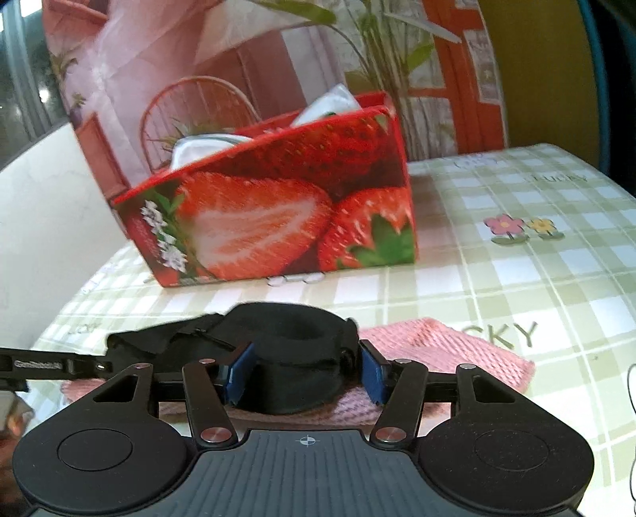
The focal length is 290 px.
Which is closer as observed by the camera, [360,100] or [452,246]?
[452,246]

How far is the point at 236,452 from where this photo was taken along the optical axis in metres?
0.051

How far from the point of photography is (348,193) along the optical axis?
21.8 cm

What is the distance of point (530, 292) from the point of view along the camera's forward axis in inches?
6.68

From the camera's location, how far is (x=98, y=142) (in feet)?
2.495

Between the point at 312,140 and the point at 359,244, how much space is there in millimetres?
94

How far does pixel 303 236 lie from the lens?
0.253 m

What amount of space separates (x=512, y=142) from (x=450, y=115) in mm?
141

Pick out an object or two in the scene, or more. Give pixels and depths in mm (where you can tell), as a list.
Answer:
- red strawberry-printed box (278, 211): 243 mm
- black fabric (293, 330)
- pink cloth (457, 350): 134 mm

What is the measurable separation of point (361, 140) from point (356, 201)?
0.048 m

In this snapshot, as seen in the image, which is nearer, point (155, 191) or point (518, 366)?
point (518, 366)

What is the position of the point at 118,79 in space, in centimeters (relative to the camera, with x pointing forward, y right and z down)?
(59.0, -53.6, -57.3)

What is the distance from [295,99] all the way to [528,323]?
58.4cm

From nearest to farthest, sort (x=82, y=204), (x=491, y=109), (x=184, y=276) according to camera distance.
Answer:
1. (x=184, y=276)
2. (x=491, y=109)
3. (x=82, y=204)

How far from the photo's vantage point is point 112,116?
0.680 metres

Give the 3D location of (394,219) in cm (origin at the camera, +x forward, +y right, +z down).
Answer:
(22.2, 7.1, -4.5)

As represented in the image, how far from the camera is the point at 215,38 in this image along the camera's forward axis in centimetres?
47.9

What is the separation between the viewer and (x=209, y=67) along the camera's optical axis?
0.533 m
